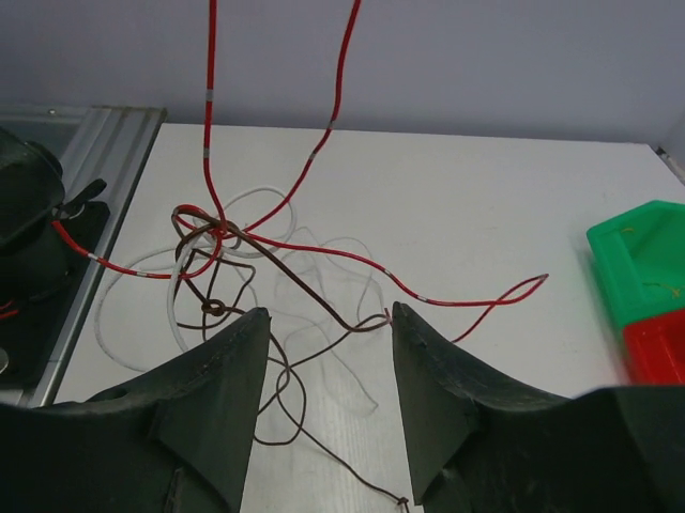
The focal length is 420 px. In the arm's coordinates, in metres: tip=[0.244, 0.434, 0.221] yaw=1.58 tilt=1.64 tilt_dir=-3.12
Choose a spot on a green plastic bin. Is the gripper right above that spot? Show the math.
Green plastic bin: pixel (638, 246)
Spot straight below the gripper: (303, 481)
Gap right in the image ≈ 0.334 m
Gap up in the image ≈ 0.224 m
Image right, in the arm's axes = (cos(yaw), sin(yaw)) = (cos(1.58), sin(1.58)) = (-0.009, 1.000)
Image up, in the arm's axes = (-sin(yaw), cos(yaw)) = (-1.000, -0.009)
Move = gap right · image right + gap up · image up = 0.334 · (-0.009, 1.000) + 0.224 · (-1.000, -0.009) = (-0.227, 0.332) m
Goal = tip + move = (0.244, 0.434) + (-0.227, 0.332) = (0.017, 0.766) m
Distance to move = √((-0.227)² + 0.332²) = 0.402 m
Lined up (within 0.02 m)? 0.402 ≥ 0.02, so no
